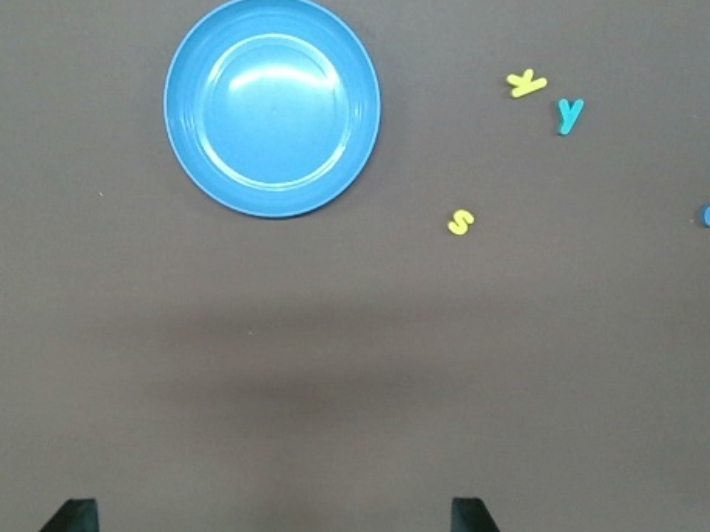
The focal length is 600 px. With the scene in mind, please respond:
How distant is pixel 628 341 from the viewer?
0.636 metres

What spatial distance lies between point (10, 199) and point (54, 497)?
0.329 metres

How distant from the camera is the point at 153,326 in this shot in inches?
23.64

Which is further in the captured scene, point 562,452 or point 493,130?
point 562,452

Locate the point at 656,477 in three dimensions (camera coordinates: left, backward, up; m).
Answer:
(-0.331, -0.669, -0.233)

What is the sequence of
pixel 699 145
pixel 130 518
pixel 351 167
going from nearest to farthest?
pixel 351 167
pixel 699 145
pixel 130 518

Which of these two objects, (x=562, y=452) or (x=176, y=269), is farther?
(x=562, y=452)

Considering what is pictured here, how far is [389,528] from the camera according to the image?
0.663m

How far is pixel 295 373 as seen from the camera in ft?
2.035

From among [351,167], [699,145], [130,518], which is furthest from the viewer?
[130,518]

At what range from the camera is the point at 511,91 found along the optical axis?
0.579m

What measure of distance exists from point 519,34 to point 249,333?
38.7 cm

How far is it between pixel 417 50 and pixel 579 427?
426 millimetres

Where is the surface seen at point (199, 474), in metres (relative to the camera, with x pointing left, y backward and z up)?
(0.170, -0.636, -0.228)

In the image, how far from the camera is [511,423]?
2.119 ft

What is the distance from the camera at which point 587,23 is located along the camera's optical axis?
22.52 inches

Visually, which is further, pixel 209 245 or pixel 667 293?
pixel 667 293

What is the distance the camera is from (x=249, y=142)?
1.856ft

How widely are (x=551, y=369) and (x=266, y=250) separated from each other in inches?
12.68

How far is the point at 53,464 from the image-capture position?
0.623 metres

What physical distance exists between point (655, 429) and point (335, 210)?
0.419 meters

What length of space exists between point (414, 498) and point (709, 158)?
460mm

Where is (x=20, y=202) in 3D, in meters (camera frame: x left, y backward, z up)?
(0.329, -0.568, 0.063)
